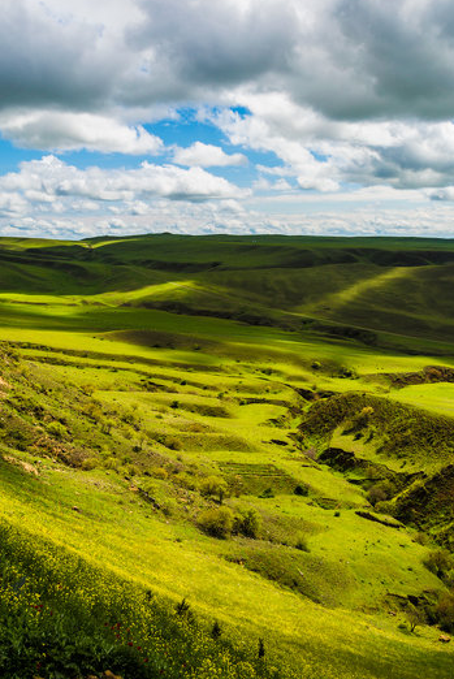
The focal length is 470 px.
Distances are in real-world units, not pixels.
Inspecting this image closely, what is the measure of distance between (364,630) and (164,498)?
22.2m

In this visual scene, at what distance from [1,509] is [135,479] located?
30.4 meters

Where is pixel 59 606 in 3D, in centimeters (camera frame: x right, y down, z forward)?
(-496, 776, 1424)

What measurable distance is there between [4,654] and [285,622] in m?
20.1

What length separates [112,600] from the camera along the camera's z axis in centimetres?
1635

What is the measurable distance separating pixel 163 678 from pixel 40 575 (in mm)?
5293

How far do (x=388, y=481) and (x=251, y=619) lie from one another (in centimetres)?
5769

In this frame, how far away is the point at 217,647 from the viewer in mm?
17315

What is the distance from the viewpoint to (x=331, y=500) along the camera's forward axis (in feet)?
229

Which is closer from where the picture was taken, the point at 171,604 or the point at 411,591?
the point at 171,604

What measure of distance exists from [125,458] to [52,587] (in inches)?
1667

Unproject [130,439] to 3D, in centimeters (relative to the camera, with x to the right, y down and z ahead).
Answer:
(-1316, 1324, 6378)

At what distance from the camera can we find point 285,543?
5230 centimetres

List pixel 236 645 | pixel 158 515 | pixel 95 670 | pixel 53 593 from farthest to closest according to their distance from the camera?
1. pixel 158 515
2. pixel 236 645
3. pixel 53 593
4. pixel 95 670

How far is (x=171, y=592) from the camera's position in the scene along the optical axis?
22.3m

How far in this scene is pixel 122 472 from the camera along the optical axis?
166 ft

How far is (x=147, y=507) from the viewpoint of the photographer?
44661 millimetres

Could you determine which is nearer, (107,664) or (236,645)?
(107,664)

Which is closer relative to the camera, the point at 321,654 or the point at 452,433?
the point at 321,654

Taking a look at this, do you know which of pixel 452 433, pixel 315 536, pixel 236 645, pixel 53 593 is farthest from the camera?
pixel 452 433

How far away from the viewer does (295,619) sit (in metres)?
29.0

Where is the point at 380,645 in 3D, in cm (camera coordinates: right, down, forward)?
(906, 1826, 3064)

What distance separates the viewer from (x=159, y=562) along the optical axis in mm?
28903
